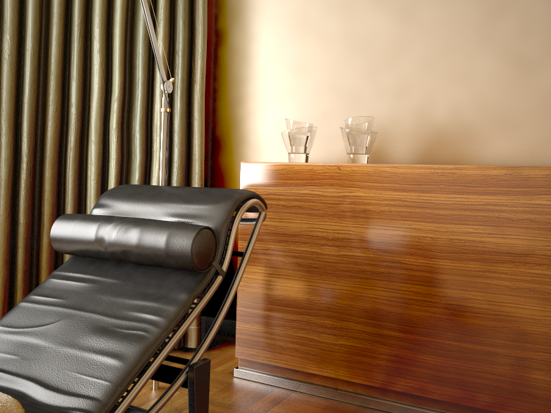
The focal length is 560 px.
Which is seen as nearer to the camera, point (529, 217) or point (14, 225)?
point (529, 217)

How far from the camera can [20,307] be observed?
1.69 m

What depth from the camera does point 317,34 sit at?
104 inches

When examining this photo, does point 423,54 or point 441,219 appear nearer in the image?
point 441,219

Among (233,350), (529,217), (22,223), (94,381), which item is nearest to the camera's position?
(94,381)

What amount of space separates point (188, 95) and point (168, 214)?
113cm

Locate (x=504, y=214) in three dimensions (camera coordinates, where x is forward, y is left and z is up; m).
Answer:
(1.88, -0.76, -0.02)

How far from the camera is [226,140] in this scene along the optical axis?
2905mm

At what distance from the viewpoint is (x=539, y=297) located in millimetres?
1847

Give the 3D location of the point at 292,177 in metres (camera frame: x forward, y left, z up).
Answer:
(2.25, -0.07, 0.12)

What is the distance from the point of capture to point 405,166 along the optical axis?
2.03m

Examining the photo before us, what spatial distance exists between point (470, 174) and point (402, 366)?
726mm

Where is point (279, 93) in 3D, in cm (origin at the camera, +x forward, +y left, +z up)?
(275, -2, 56)

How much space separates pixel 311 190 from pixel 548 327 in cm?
93

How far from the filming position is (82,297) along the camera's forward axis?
1.66 metres

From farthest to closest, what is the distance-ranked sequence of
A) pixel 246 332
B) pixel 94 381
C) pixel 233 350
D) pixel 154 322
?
pixel 233 350 → pixel 246 332 → pixel 154 322 → pixel 94 381

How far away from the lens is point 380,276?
209 cm

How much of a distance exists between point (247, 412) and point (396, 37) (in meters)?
1.66

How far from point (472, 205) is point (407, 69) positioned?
2.61 feet

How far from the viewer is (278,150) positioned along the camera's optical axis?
2.77m

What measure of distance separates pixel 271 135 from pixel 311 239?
0.76 meters

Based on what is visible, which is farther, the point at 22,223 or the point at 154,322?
the point at 22,223

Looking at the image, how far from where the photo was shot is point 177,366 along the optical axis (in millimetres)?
2534
